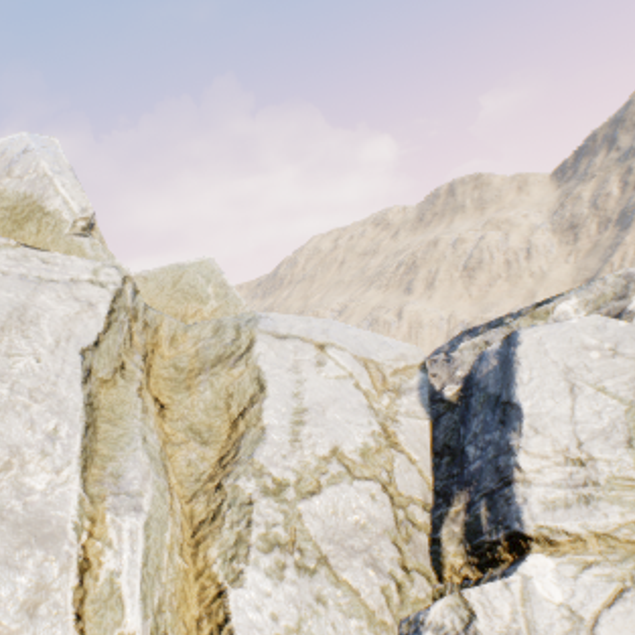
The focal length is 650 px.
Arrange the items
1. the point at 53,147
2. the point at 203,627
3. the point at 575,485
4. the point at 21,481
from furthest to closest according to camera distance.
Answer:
the point at 53,147
the point at 575,485
the point at 203,627
the point at 21,481

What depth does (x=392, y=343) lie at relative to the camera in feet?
38.7

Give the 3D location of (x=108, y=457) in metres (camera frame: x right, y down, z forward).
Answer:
(-2.41, 1.60, 7.17)

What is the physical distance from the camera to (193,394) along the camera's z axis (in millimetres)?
9477

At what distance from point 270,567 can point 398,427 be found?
360cm

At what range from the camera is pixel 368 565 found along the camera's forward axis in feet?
26.2

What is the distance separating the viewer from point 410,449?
987 cm

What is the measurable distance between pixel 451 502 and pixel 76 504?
200 inches

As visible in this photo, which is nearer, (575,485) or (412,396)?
(575,485)

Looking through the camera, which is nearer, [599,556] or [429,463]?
[599,556]

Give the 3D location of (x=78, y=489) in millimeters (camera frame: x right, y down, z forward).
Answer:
(-2409, 1727, 6232)

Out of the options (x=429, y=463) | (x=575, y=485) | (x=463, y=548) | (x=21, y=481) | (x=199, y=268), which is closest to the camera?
(x=21, y=481)

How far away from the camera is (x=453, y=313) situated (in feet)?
272

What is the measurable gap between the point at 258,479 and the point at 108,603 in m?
2.65

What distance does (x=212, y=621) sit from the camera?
6.55 meters

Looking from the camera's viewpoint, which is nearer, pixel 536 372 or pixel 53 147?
pixel 536 372

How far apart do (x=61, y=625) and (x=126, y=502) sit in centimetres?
155

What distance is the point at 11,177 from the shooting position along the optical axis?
10.2 meters

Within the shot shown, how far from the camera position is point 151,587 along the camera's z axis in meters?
6.13

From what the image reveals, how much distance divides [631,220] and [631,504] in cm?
7527

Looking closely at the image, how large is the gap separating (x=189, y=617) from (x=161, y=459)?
1913 millimetres

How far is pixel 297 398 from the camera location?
9.39 meters

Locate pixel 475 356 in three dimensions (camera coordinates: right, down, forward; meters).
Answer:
(2.41, 0.60, 11.23)
